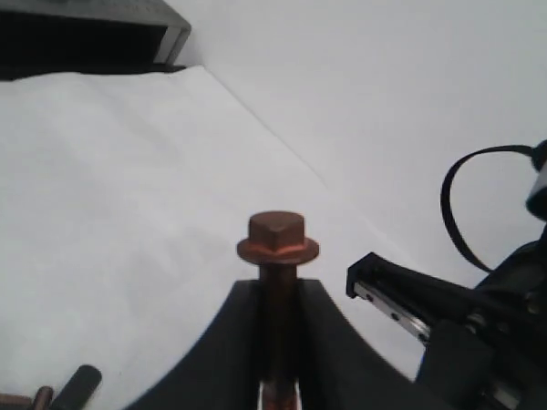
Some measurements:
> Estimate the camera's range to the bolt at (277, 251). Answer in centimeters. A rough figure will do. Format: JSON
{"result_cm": 10}
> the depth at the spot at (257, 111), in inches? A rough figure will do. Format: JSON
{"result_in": 32}
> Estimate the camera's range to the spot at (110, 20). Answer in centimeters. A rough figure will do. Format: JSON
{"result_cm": 63}
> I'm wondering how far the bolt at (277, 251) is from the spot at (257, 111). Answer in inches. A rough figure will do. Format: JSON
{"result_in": 29}
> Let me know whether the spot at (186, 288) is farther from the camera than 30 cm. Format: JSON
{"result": true}
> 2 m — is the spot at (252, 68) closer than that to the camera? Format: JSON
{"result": true}
